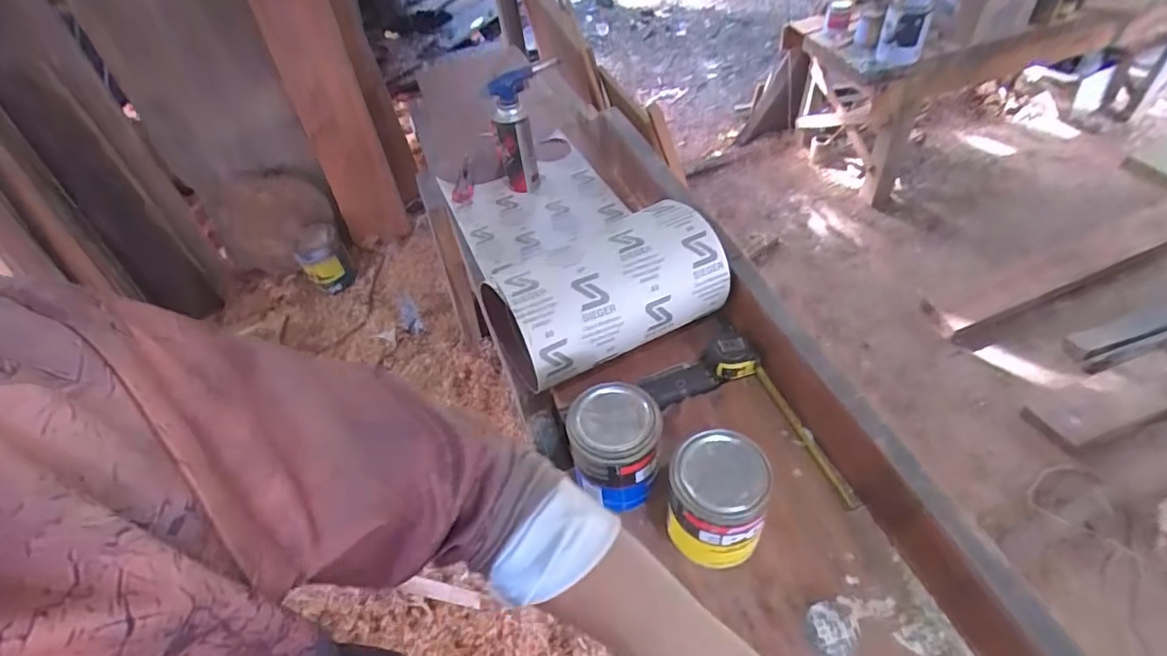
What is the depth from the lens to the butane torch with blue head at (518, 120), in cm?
108.9
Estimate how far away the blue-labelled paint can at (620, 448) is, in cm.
65.5
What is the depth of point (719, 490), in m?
0.57
